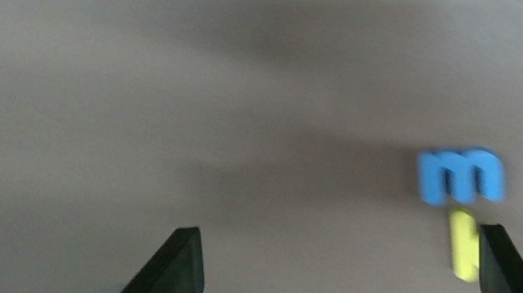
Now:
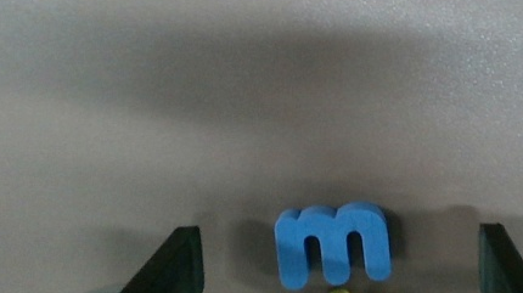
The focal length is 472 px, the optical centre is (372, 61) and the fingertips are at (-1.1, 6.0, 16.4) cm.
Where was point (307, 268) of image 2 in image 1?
[442, 190]
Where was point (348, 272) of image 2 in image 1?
[472, 195]
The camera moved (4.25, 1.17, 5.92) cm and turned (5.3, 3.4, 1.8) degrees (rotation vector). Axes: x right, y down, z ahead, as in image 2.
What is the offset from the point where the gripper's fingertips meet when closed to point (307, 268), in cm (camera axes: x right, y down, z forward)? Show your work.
Same point in image 1: (442, 190)
Lens distortion: small
With the camera's turn undone = (442, 190) rotated by (-5.3, -3.4, -1.8) degrees = (420, 235)
Parallax in x = 420 - 307 = 113 px
Pixels from centre = 420 - 372 = 48 px
Depth = (focal length × move right - pixels from centre × move ahead) / parallax = (472 × 4.25 - 48 × 5.92) / 113 = (2006 - 284.16) / 113 = 1721.84 / 113 = 15.2 cm
Right of the camera = (x - centre x) × depth / focal length = (307 - 372) × 15.2 / 472 = -2.1 cm
Down from the camera = (y - centre y) × depth / focal length = (268 - 61) × 15.2 / 472 = 6.7 cm
From the fingertips = (right, down, depth) - fingertips = (-2.1, 6.7, 15.2) - (-1.1, 6.0, 16.4) = (-1.0, 0.7, -1.2) cm
Between the fingers? yes
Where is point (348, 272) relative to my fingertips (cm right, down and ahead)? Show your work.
Same point in image 1: (472, 195)
Lens distortion: small
With the camera's turn undone = (472, 195) rotated by (-5.3, -3.4, -1.8) degrees = (451, 239)
Parallax in x = 451 - 348 = 103 px
Pixels from centre = 451 - 372 = 79 px
Depth = (focal length × move right - pixels from centre × move ahead) / parallax = (472 × 4.25 - 79 × 5.92) / 103 = (2006 - 467.68) / 103 = 1538.32 / 103 = 14.9 cm
Right of the camera = (x - centre x) × depth / focal length = (348 - 372) × 14.9 / 472 = -0.8 cm
Down from the camera = (y - centre y) × depth / focal length = (272 - 61) × 14.9 / 472 = 6.7 cm
From the fingertips = (right, down, depth) - fingertips = (-0.8, 6.7, 14.9) - (-1.1, 6.0, 16.4) = (0.3, 0.7, -1.5) cm
Between the fingers? yes
